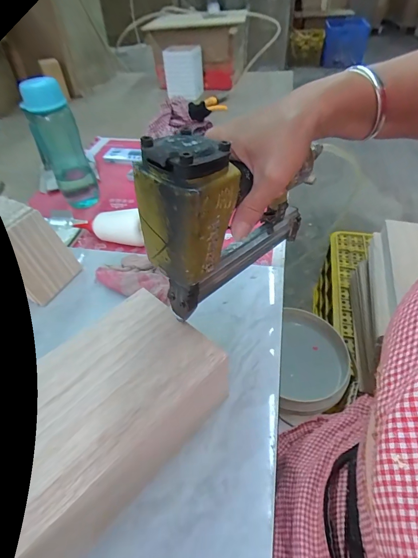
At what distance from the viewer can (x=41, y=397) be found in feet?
0.888

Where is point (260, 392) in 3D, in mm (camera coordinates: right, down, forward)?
(58, 128, 358)

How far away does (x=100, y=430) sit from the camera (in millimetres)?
250

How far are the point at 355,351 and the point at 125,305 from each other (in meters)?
0.686

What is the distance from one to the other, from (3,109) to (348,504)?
1.635 m

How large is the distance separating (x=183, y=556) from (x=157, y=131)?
3.013ft

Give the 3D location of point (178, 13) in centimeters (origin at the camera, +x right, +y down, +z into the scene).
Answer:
(-11.6, -101.1, 121.4)

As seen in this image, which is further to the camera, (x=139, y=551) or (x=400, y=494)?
(x=139, y=551)

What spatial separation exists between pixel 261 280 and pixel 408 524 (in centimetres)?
37.2

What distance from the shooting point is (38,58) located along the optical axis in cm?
115.2

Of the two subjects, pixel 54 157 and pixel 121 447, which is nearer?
pixel 121 447

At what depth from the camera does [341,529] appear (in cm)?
25.1

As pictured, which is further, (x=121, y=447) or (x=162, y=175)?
(x=121, y=447)

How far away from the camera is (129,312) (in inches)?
13.13

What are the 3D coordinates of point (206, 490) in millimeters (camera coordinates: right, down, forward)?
(-2, 197, 297)

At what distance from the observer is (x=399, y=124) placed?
0.284 meters

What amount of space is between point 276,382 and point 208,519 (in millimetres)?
147

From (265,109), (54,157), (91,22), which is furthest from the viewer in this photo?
(91,22)

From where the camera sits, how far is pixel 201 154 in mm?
200

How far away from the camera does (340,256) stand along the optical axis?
3.598 feet

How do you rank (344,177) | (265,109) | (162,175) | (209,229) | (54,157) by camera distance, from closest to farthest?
(162,175)
(209,229)
(265,109)
(54,157)
(344,177)

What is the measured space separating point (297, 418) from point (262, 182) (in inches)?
23.86

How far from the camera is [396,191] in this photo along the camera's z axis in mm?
1890
